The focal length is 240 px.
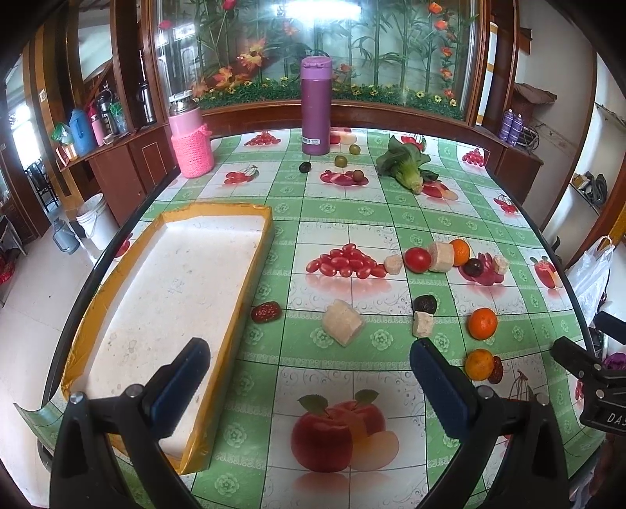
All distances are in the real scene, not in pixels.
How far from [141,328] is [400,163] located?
475mm

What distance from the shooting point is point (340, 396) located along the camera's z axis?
18.5 cm

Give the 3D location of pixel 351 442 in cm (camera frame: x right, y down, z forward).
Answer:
(3.5, 14.1, 15.8)

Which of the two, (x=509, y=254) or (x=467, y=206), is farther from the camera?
(x=467, y=206)

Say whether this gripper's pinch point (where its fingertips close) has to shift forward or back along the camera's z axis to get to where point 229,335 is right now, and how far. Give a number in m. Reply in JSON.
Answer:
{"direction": "forward", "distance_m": 0.041}

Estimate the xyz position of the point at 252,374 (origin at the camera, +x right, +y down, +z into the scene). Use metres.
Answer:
(-0.051, 0.094, 0.197)

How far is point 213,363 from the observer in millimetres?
200

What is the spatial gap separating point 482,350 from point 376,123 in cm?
122.9

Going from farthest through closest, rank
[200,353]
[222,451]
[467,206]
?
[467,206], [222,451], [200,353]

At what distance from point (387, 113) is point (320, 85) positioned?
867 mm

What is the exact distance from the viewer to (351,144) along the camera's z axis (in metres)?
0.479

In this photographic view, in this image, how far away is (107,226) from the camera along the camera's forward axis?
1311 mm

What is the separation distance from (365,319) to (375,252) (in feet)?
0.312

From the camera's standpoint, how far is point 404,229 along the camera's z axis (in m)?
0.323

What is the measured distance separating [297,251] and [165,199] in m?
0.298

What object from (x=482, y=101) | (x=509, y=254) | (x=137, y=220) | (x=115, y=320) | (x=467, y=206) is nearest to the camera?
(x=115, y=320)

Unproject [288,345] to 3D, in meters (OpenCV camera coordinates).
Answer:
(-0.020, 0.071, 0.217)

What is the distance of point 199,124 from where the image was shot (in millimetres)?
369

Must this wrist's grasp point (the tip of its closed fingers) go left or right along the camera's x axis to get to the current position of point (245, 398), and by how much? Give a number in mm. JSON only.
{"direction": "left", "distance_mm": 55}

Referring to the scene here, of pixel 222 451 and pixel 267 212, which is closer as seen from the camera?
pixel 222 451

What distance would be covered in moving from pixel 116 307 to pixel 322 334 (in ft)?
0.845

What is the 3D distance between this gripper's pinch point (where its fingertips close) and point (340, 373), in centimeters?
9.4

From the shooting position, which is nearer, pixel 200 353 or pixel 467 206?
pixel 200 353

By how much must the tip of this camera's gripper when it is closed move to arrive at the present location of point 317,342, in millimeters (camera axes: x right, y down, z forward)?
(8, 33, 89)

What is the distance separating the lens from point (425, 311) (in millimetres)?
220

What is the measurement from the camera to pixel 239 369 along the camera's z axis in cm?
19.9

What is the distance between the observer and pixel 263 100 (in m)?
1.013
